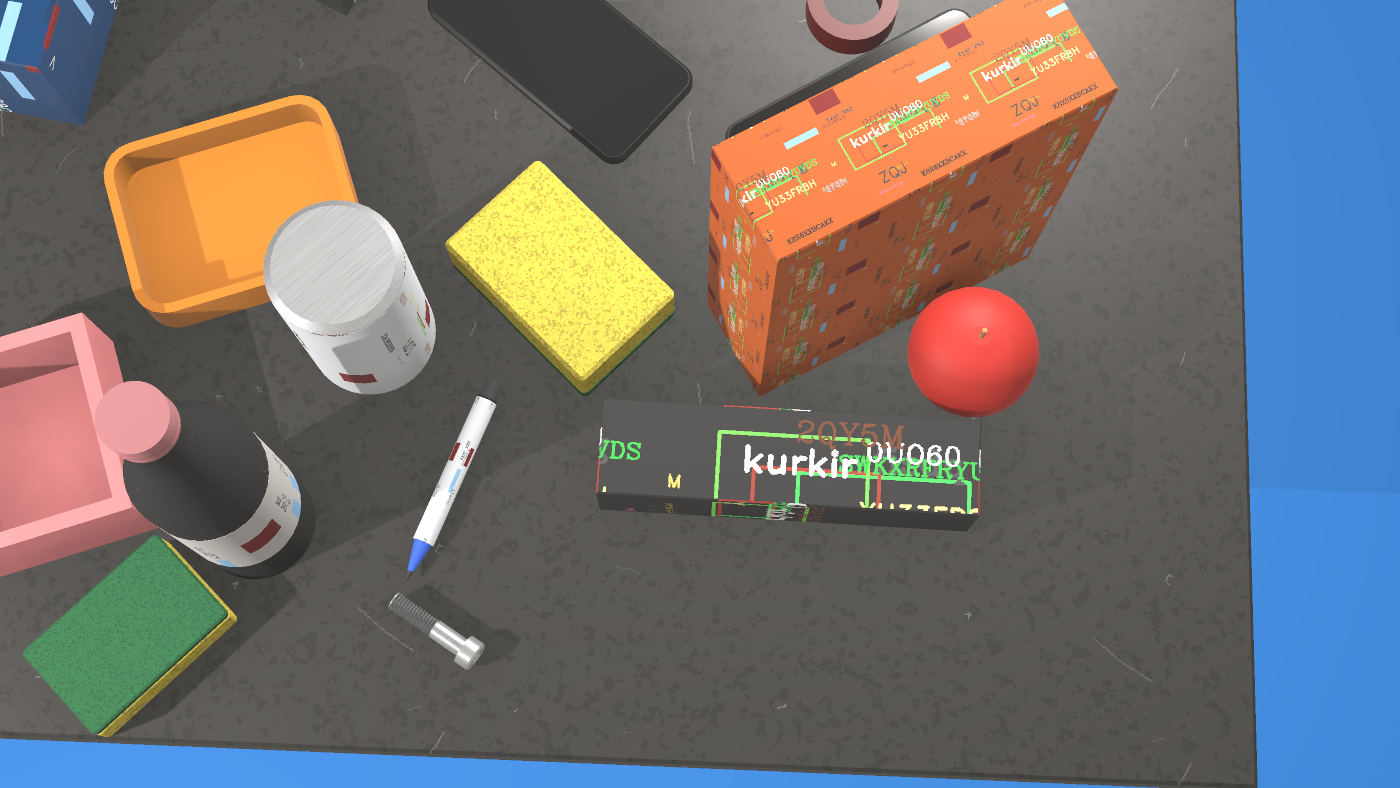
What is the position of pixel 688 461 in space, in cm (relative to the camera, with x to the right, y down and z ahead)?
(-0.6, 3.3, 96.6)

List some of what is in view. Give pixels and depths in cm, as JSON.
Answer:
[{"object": "sponge", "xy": [561, 277], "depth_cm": 99.9}, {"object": "marker", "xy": [454, 471], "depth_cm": 99.8}]

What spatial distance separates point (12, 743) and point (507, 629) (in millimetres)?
890

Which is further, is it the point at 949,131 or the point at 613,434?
the point at 613,434

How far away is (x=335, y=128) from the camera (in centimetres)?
104.3

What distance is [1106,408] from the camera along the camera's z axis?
101.9 centimetres

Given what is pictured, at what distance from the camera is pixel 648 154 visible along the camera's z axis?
105.2 centimetres

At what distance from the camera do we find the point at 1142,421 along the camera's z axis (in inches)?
40.05

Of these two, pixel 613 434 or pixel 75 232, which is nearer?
pixel 613 434

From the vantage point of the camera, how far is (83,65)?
3.409 ft

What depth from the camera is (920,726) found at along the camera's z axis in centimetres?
97.9

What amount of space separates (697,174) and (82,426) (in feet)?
1.14

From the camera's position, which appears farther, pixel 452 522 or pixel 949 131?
pixel 452 522

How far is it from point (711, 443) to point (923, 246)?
15.1 centimetres

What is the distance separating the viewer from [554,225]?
3.298ft

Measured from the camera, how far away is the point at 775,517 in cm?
99.6

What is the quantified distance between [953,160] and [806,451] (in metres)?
0.21

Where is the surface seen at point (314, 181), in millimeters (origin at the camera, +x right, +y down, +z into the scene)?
(-206, -114, 1044)
